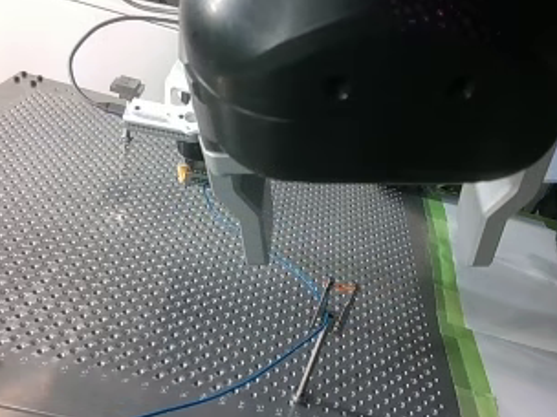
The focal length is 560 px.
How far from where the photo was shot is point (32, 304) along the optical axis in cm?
63.5

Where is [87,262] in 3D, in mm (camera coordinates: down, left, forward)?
(67, 235, 711)

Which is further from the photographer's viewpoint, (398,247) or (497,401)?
(398,247)

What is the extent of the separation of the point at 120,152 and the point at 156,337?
420 mm

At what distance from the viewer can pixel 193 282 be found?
724 mm

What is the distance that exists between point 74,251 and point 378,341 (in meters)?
0.401

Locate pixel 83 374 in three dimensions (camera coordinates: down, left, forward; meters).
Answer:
(0.166, 0.194, 0.572)

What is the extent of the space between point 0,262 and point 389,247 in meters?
0.549

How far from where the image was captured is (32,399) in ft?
1.759

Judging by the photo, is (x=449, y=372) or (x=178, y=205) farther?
(x=178, y=205)

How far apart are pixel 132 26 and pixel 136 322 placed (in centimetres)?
87.1

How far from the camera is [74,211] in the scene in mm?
795

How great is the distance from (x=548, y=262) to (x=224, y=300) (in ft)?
2.191

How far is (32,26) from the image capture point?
1.260m

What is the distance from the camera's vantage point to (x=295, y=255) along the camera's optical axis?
825mm

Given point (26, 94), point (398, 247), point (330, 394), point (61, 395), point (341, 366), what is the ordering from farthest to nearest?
point (26, 94) → point (398, 247) → point (341, 366) → point (330, 394) → point (61, 395)

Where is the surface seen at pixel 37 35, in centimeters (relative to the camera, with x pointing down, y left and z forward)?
(-37.3, 51.7, 126.8)

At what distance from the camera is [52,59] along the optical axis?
1288 millimetres

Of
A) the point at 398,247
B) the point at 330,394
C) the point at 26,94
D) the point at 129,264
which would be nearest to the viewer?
the point at 330,394

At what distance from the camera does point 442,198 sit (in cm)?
110.6

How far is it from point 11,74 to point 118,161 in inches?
20.66

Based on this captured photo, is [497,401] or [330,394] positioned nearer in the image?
[330,394]

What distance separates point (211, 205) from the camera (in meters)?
0.884
